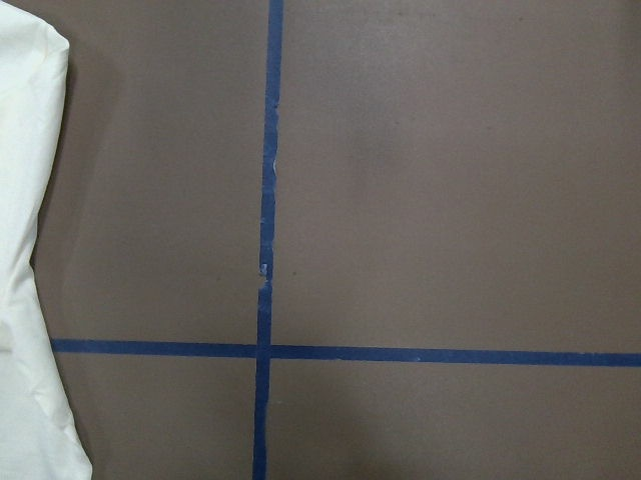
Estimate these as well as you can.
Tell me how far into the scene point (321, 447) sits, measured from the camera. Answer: Around 0.336 m.
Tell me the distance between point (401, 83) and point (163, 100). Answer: Around 0.168 m.
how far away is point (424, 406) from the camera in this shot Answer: Around 0.336 m.
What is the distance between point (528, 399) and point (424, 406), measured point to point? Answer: Around 0.076 m.
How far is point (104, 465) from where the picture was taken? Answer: Around 0.336 m.
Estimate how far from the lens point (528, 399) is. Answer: Around 0.336 m.
